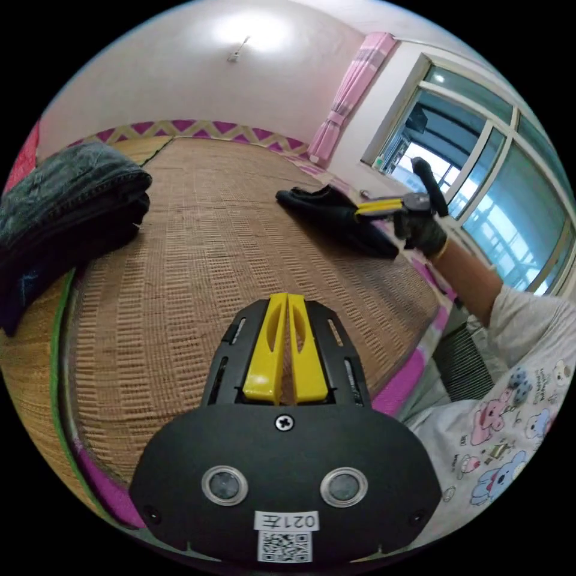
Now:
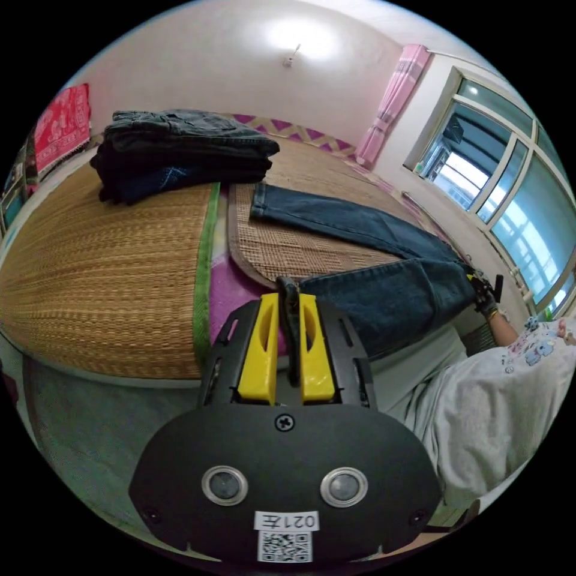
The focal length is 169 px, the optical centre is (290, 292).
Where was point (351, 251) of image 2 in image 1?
hidden
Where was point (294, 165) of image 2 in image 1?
[213, 181]
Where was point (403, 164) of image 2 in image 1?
[361, 159]
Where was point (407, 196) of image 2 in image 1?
[366, 195]
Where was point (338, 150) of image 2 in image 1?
[289, 149]
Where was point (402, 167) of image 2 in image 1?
[360, 162]
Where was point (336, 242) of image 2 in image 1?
hidden
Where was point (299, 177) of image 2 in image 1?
[208, 204]
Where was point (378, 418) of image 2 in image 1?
on the gripper
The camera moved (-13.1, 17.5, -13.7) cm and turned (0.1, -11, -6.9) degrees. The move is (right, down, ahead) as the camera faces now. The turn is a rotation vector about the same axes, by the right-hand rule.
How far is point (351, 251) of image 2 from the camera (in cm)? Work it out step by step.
Match in image 1: hidden, so can't triangulate
Estimated depth ≈ 31.5 cm
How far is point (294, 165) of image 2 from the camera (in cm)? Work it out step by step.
Match in image 1: (213, 181)
Lens distortion: too large to triangulate
Estimated depth ≈ 61.1 cm
